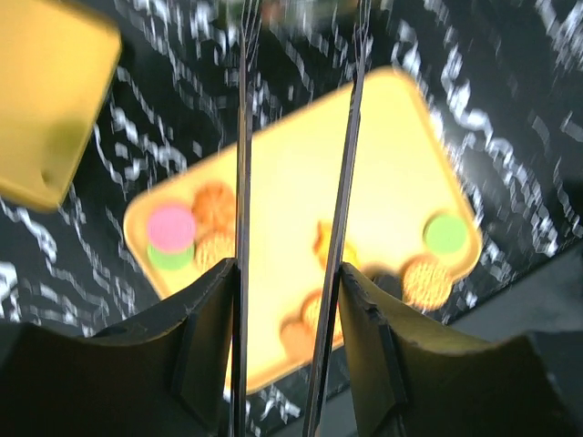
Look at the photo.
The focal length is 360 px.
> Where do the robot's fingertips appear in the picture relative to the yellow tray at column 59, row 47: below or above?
Below.
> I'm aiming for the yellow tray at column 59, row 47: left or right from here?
Left.
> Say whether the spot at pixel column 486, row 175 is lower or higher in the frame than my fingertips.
Higher.
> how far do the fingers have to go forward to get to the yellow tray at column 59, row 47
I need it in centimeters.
About 23.1 cm.
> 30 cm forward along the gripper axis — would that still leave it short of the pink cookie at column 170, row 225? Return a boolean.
False
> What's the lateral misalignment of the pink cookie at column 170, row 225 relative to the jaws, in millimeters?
Left: 111 mm.
